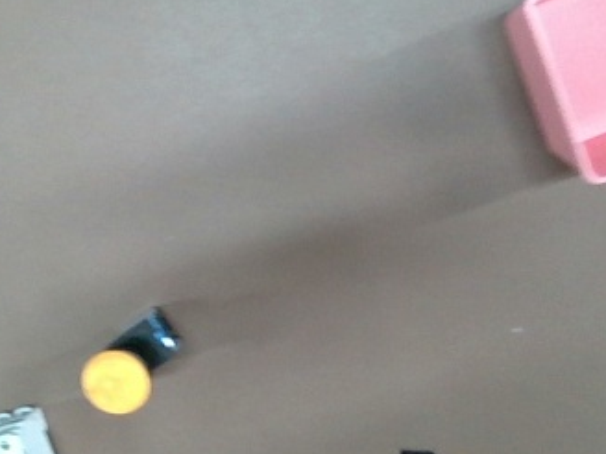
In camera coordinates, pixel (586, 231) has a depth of 18.6 in.
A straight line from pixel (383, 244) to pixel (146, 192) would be 6.2 in long.
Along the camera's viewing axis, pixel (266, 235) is 18.5 in out.
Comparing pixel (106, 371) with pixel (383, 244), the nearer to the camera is pixel (106, 371).
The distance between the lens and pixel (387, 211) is 18.4 in.
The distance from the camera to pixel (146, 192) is 18.2 in.
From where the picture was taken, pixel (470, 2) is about 17.5 in away.
